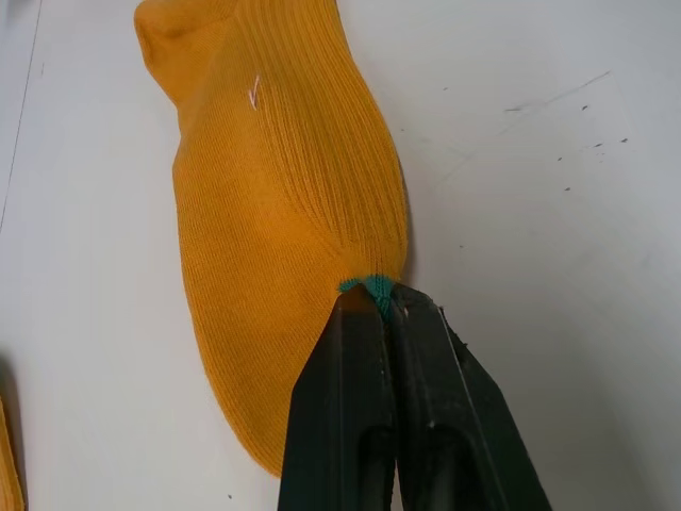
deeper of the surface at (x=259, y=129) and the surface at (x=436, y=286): the surface at (x=259, y=129)
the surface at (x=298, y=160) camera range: 4.4 inches
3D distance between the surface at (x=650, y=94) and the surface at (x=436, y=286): 2.4 inches
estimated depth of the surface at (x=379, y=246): 4.0 inches
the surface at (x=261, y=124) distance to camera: 4.9 inches
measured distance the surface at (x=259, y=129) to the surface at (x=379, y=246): 2.1 inches
